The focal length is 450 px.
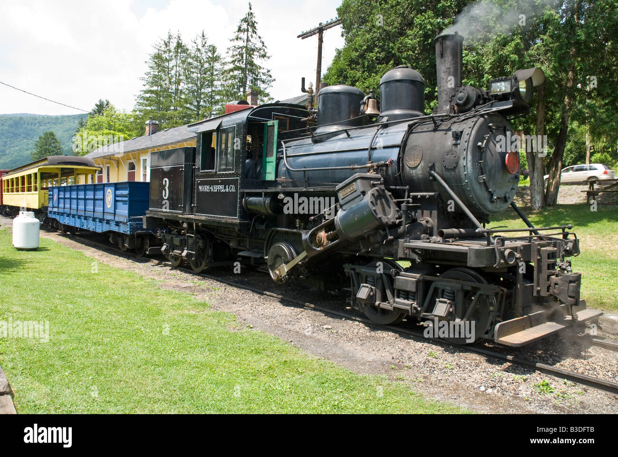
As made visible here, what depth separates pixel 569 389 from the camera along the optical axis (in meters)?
4.67

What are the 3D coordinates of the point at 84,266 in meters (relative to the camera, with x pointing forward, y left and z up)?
(11.11, 5.57, -0.95)

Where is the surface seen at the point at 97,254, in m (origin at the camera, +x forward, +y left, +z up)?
(14.01, 6.63, -0.81)

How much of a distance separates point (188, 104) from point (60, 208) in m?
26.8

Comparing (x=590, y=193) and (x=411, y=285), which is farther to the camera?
(x=590, y=193)

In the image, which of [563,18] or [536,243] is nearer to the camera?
[536,243]

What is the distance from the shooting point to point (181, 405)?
394 cm

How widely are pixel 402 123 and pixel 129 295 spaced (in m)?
5.65

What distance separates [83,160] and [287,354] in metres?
20.7

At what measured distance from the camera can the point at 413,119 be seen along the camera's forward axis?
6676 millimetres

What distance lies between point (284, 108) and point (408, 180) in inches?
154

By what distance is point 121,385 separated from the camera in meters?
4.28

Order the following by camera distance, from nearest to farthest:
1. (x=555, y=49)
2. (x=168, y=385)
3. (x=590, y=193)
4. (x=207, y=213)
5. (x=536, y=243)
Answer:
(x=168, y=385) → (x=536, y=243) → (x=207, y=213) → (x=555, y=49) → (x=590, y=193)

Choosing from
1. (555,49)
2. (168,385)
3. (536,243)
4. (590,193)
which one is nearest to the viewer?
(168,385)

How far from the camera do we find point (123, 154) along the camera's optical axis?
27.7 m

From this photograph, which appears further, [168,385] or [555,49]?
[555,49]

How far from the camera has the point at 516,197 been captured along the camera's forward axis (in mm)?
24438

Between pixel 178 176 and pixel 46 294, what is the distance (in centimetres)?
419

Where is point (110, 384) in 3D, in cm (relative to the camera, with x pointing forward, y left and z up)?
(429, 191, -149)

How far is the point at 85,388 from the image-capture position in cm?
417

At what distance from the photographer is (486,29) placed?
18.2 metres

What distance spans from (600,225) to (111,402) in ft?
54.7

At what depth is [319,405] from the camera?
4.08 metres
